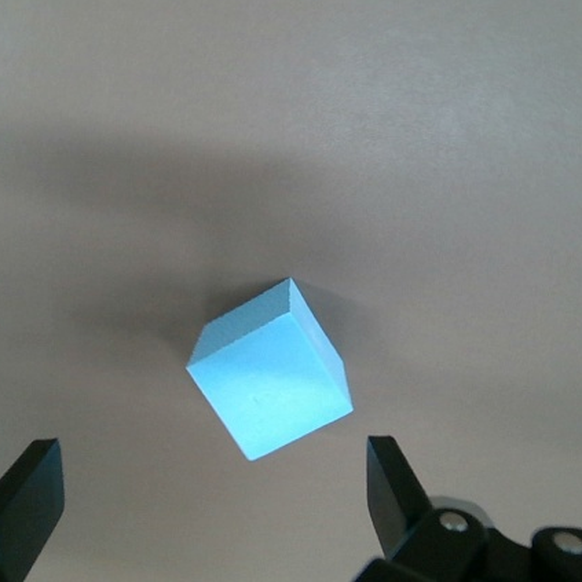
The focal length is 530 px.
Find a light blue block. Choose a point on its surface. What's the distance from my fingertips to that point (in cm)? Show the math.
Where the fingertips would meet: pixel (214, 447), depth ≈ 16.4 cm
Light blue block: pixel (266, 365), depth ≈ 25.2 cm
Ahead = object depth − fingertip depth = 25.2 − 16.4 = 8.8 cm
Right of the fingertips ≈ 1.9 cm
Down from the fingertips ≈ -0.7 cm
Distance = √(ahead² + right² + down²) = √(8.8² + 1.9² + (-0.7)²) = 9.0 cm
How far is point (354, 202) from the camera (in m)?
0.291
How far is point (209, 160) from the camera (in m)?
0.293
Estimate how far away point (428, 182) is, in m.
0.285
